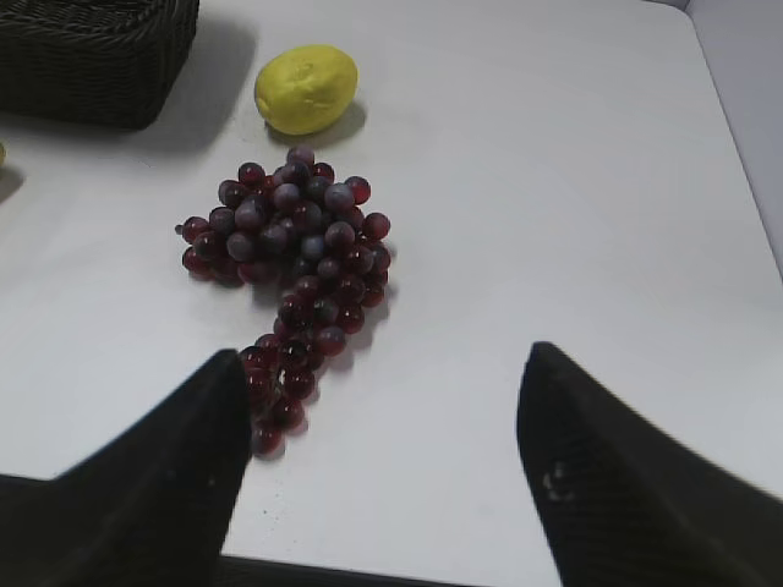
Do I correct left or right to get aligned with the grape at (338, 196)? left
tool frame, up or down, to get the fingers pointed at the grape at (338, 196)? down
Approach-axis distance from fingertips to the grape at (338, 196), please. approximately 249 millimeters
